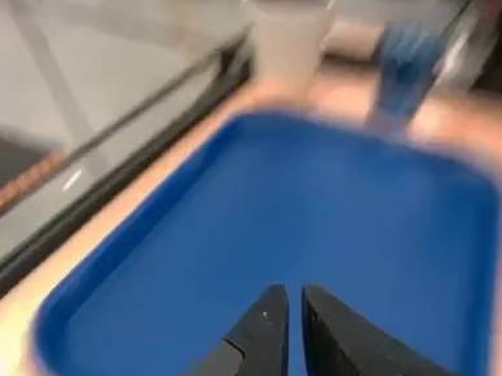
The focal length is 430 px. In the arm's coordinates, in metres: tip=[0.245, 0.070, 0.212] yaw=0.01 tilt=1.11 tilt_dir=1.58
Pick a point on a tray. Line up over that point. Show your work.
Tray: pixel (285, 236)
Spot straight below the gripper: below the picture
Error right in the picture ~ 0.010 m
Error up in the picture ~ 0.218 m
Picture right, in the arm's axes = (cos(yaw), sin(yaw)) = (cos(0.01), sin(0.01)) = (1.000, 0.010)
Picture up, in the arm's axes = (-sin(yaw), cos(yaw)) = (-0.010, 1.000)
Move = error right * picture right + error up * picture up = 0.010 * (1.000, 0.010) + 0.218 * (-0.010, 1.000) = (0.008, 0.218) m
New position = tip + move = (0.245, 0.070) + (0.008, 0.218) = (0.253, 0.288) m
Distance to move = sqrt(0.008**2 + 0.218**2) = 0.218 m
Lined up before moving (within 0.02 m)? 0.218 >= 0.02, so no
